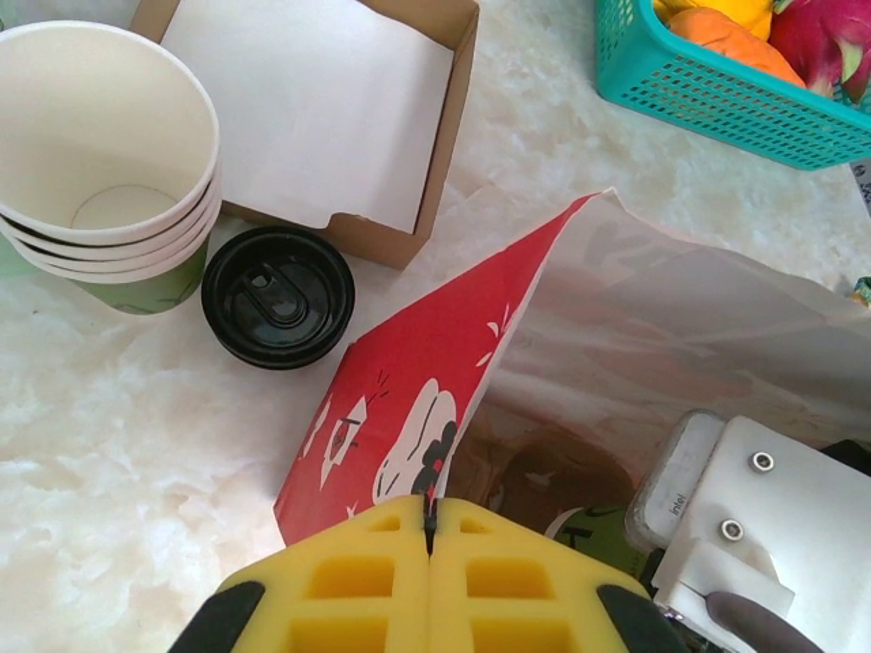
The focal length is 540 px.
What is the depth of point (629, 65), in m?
0.45
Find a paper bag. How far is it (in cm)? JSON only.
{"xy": [603, 327], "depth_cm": 18.5}
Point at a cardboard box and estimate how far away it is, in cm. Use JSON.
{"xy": [449, 21], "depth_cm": 41.8}
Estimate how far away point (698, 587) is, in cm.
12.2
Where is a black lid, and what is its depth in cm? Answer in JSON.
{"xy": [276, 285], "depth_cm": 33.9}
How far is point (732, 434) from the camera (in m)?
0.14
